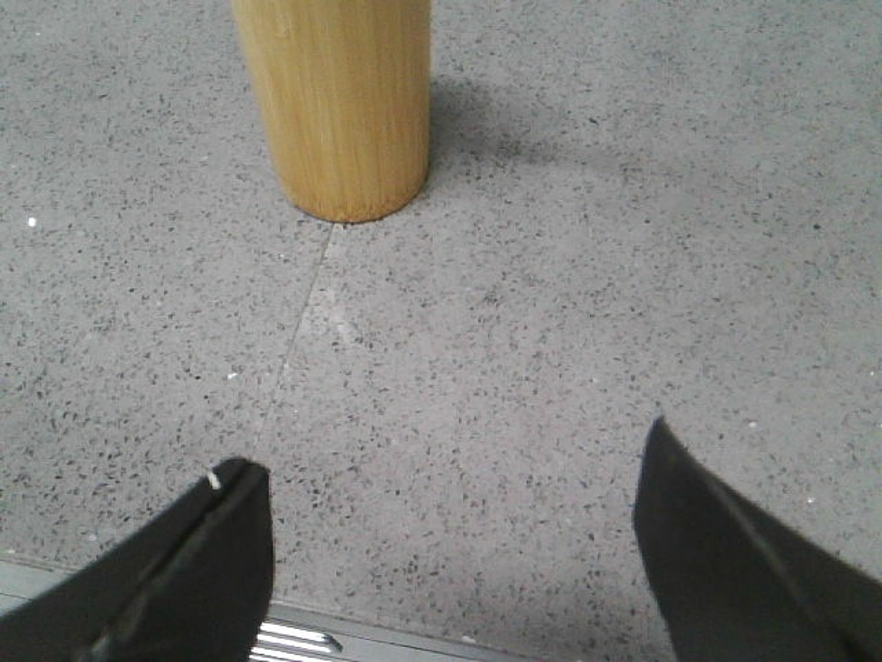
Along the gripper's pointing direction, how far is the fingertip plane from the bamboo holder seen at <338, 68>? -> It's 183 millimeters.
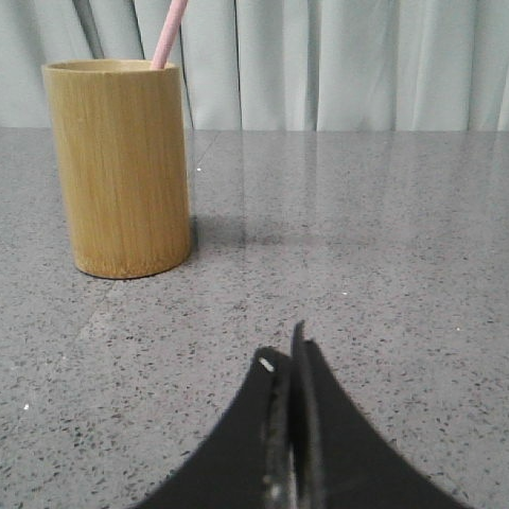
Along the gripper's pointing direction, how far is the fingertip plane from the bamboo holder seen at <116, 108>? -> It's 209 millimeters.
